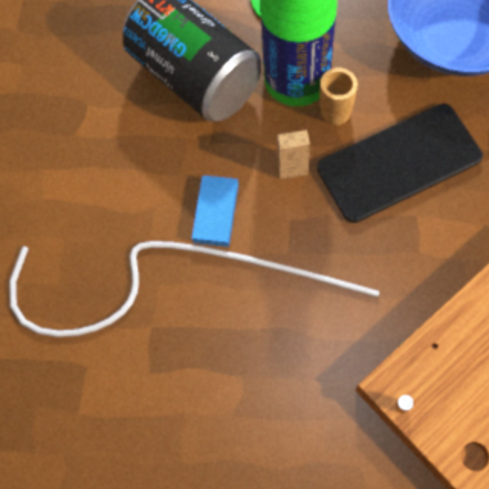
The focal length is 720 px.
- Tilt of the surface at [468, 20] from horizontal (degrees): 0
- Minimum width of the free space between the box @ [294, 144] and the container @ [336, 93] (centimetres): 4.4
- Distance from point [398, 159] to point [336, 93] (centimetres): 8.5
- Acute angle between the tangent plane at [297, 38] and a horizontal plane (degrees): 90
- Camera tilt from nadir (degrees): 22
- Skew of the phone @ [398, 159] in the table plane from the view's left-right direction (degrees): 26
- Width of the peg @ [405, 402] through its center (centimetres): 1.0
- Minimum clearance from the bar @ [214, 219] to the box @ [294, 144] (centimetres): 3.8
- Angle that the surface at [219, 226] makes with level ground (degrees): 0
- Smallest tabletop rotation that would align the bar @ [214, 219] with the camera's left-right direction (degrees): 82
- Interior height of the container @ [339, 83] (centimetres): 4.2
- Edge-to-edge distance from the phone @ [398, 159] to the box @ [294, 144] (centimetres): 0.9
